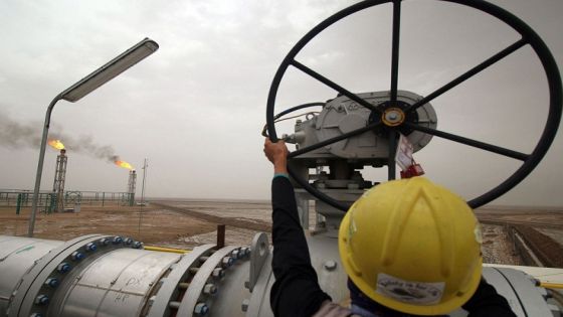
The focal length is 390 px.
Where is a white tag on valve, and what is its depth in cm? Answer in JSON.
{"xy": [404, 153], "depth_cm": 116.2}
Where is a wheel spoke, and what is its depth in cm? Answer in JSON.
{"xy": [470, 142], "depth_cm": 129.9}
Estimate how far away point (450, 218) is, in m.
0.78
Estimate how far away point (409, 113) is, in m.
1.33
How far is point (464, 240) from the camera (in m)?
0.79
